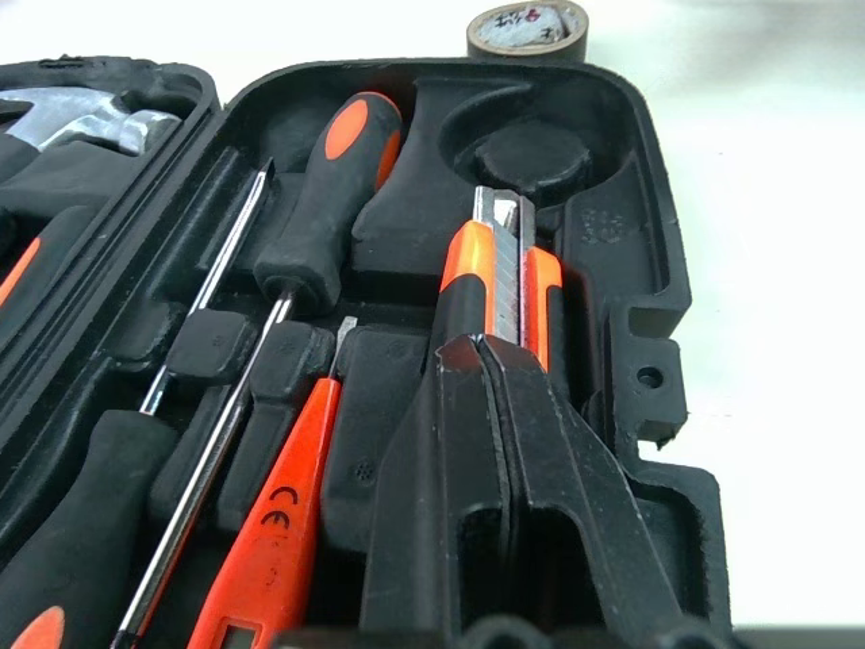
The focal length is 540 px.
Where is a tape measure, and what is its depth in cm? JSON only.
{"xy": [548, 27], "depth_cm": 21.9}
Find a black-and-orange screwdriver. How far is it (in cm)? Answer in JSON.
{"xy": [260, 591], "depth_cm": 9.7}
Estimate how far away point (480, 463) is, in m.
0.061
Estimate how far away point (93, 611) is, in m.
0.097
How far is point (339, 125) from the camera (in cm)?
17.1
